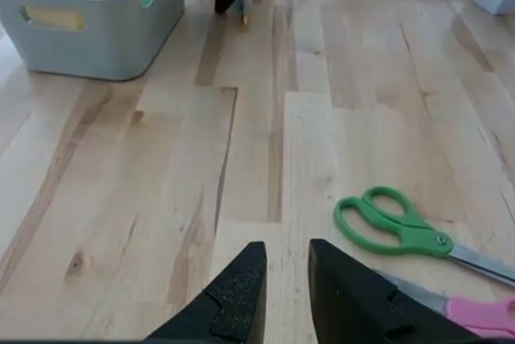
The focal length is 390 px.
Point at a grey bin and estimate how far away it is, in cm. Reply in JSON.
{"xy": [106, 51], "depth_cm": 34.4}
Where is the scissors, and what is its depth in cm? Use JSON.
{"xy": [423, 240], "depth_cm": 25.7}
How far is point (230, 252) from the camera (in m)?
0.25
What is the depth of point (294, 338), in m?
0.22
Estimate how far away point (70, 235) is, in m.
0.26
